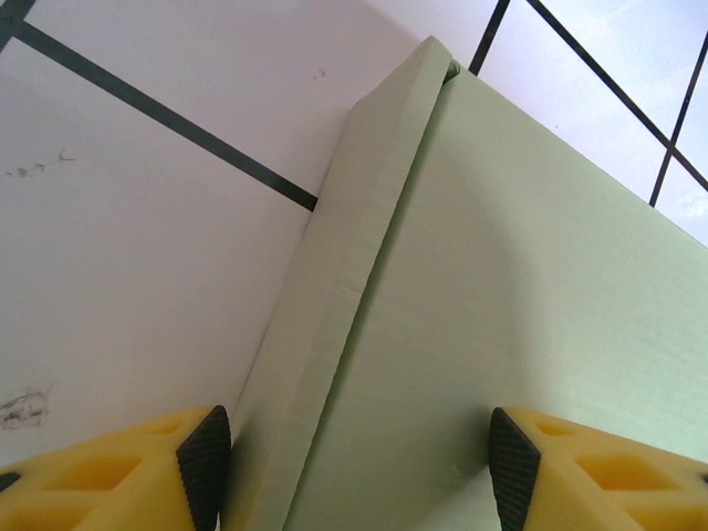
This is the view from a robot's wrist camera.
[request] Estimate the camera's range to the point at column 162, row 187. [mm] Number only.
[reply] 99
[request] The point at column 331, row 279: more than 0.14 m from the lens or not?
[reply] no
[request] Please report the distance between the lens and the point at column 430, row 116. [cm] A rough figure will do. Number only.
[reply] 8
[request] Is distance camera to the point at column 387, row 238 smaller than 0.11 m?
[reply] yes
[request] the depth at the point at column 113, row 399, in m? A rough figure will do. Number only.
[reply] 0.10
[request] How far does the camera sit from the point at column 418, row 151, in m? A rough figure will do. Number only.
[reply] 0.08
